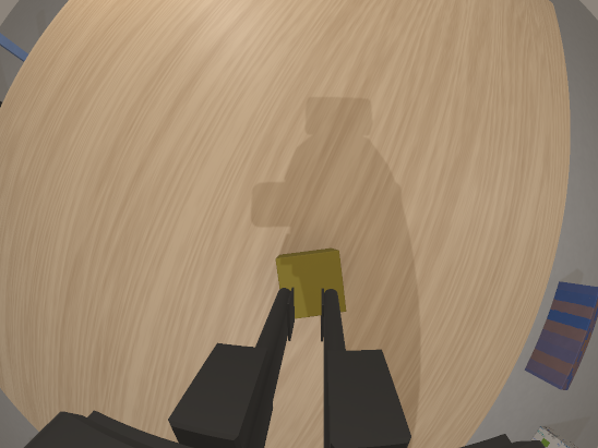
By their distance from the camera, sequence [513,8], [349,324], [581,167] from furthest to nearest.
[581,167] → [513,8] → [349,324]

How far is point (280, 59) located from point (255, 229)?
0.645ft

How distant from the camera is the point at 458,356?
254 millimetres

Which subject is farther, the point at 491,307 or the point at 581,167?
the point at 581,167

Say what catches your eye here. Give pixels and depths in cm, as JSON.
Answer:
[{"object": "cube", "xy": [311, 278], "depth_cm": 20.8}]

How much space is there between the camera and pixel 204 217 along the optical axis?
0.260m

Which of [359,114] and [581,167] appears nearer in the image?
[359,114]

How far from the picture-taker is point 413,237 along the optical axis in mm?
261

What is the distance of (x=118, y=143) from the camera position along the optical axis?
26.4 centimetres

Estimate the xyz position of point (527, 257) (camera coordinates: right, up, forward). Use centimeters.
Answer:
(29.9, -4.4, 26.0)

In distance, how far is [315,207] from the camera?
262mm

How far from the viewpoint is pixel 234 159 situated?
10.37 inches

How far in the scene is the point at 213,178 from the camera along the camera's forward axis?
26.2 cm

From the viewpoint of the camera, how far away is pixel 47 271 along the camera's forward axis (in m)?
0.255

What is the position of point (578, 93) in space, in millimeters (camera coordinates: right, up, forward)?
(2118, 1031, 1054)

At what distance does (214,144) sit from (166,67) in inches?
5.45

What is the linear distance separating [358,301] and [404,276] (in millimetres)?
55

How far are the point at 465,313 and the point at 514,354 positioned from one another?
129 millimetres
